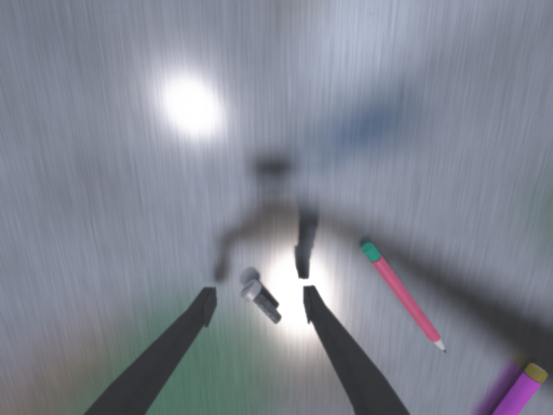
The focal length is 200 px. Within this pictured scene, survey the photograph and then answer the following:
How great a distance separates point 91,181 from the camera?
133 millimetres

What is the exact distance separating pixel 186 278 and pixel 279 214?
8.3 centimetres

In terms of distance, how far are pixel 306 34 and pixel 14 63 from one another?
17.4cm

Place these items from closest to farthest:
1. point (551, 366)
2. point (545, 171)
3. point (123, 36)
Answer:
point (123, 36)
point (545, 171)
point (551, 366)

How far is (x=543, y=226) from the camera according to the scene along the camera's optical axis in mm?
145

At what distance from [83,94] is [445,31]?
22.2cm

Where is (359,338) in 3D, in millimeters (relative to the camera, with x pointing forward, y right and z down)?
(160, 66, 105)

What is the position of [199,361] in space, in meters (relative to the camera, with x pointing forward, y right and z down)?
(0.162, -0.062, 0.124)

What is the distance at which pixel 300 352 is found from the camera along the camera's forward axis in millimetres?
162

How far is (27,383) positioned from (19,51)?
0.24m

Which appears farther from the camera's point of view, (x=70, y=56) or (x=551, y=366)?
(x=551, y=366)

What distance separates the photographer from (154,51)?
0.12m

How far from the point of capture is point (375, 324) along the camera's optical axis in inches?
6.23

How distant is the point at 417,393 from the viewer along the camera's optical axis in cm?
17.2

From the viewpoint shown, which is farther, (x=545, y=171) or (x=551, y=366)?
(x=551, y=366)

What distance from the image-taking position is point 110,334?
15.5 cm

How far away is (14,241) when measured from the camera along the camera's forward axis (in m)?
0.14
